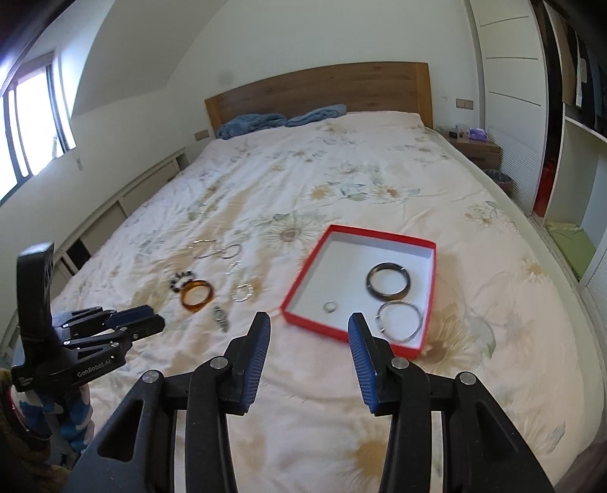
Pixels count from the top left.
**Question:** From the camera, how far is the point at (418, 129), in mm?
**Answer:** ~1117 millimetres

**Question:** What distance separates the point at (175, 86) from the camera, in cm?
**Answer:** ~152 centimetres

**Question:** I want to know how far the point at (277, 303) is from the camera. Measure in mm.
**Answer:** ~391 millimetres

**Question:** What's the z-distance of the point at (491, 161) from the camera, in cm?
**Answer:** ~122 centimetres

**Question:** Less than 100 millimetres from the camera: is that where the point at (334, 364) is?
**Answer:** no

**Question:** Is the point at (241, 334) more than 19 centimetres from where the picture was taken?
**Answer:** yes

